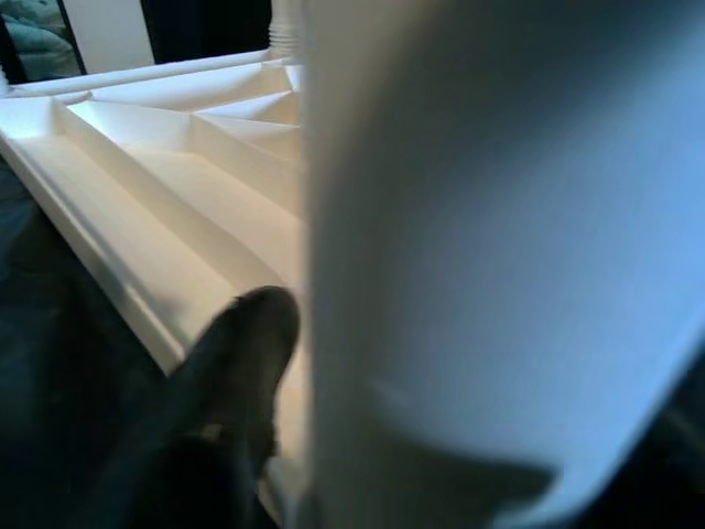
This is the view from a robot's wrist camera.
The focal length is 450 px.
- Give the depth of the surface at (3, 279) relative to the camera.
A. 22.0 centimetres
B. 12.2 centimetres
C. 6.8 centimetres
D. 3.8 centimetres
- A
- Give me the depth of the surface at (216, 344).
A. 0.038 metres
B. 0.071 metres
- B
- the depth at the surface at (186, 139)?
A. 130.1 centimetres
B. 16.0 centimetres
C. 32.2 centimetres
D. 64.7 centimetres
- C
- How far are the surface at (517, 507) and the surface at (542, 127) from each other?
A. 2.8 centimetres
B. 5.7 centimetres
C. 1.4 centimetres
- B
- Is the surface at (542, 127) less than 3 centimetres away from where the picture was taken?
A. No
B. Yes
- A
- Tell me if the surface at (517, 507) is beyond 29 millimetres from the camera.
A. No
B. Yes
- B
